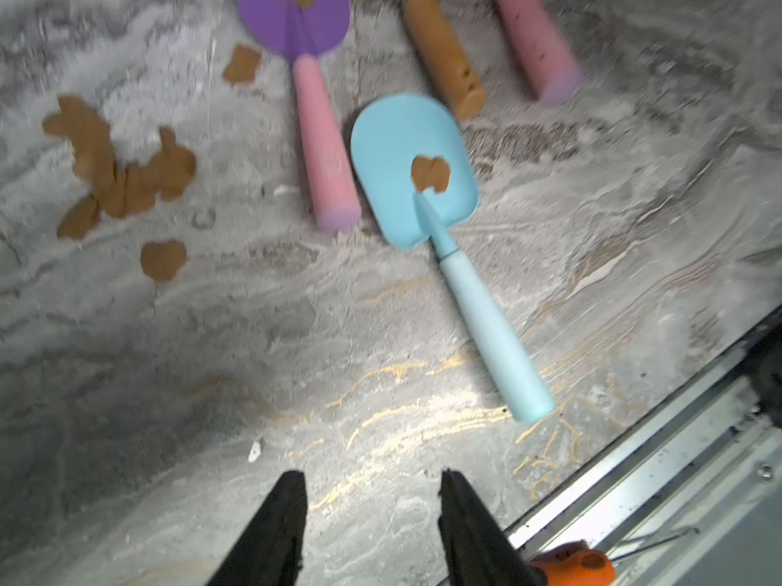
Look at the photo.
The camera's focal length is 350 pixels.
Scanning the gripper right-to-left across the camera view, does it line up with the purple trowel seen at (295, 31) before or after crossing where it is now? Return JSON.
=> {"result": "after"}
When listing objects in order starting from the image's left edge, does the purple trowel seen at (295, 31) come before or after the gripper? Return JSON.
=> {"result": "before"}
